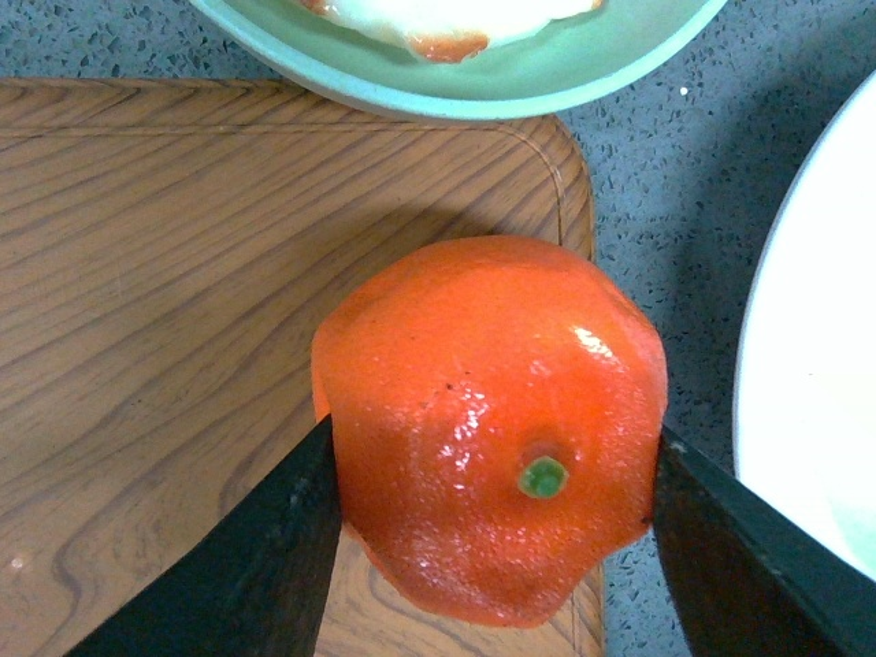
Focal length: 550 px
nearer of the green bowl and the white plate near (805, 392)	The green bowl.
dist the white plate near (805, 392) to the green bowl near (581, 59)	109 mm.
